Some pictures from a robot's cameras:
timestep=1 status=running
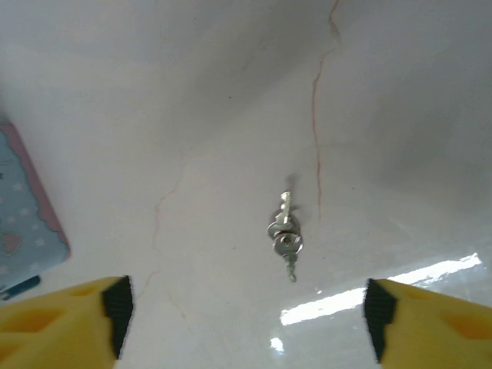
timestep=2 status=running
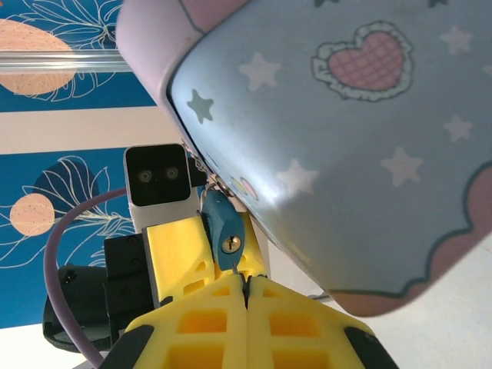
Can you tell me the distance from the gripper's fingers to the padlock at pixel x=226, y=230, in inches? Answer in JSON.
{"result_in": 1.1}

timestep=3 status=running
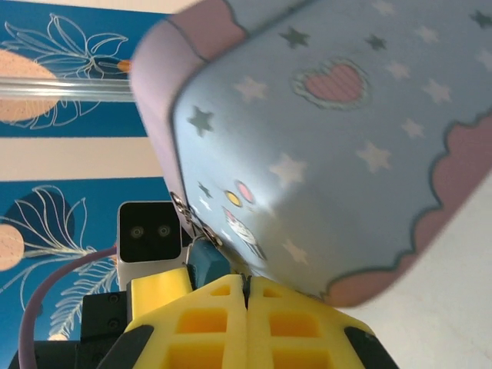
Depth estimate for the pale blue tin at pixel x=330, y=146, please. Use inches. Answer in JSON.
{"result_in": 2.3}

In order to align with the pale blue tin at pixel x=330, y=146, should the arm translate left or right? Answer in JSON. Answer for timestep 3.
{"result": "right"}

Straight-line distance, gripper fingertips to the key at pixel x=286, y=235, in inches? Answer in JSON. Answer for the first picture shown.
{"result_in": 2.4}

